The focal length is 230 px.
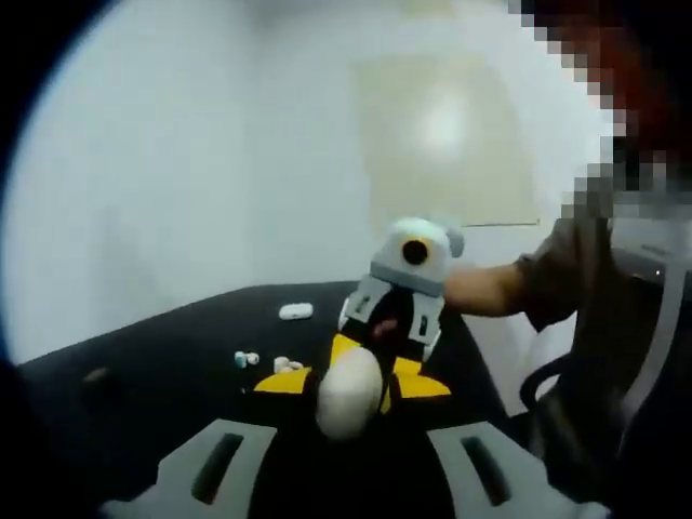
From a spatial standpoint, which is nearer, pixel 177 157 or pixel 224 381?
pixel 224 381

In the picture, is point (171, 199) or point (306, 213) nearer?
point (171, 199)

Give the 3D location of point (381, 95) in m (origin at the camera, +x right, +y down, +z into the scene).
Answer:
(0.090, -0.565, 0.596)

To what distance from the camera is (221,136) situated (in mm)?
599

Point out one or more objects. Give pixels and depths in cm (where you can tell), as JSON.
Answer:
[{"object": "small teal-and-white earphone", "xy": [245, 358], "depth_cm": 21.3}, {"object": "white earphone", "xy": [285, 366]}, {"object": "flat white case", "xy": [295, 311], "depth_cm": 37.0}]

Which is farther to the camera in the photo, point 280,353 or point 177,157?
point 177,157

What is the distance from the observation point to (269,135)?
2.292ft

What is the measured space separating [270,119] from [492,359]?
116.9 centimetres

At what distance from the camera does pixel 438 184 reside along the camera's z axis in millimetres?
619

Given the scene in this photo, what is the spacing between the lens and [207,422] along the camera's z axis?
115 millimetres

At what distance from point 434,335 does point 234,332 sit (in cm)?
29.6

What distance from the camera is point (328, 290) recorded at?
1.962 ft

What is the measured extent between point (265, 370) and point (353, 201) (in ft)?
1.893

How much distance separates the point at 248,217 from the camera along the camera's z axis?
772 millimetres

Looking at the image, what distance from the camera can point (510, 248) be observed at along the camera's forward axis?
596mm

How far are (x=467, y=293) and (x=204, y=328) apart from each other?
0.437 m

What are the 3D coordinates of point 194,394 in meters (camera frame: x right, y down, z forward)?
(-0.147, 0.117, 0.147)

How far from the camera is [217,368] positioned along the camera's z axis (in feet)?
0.663
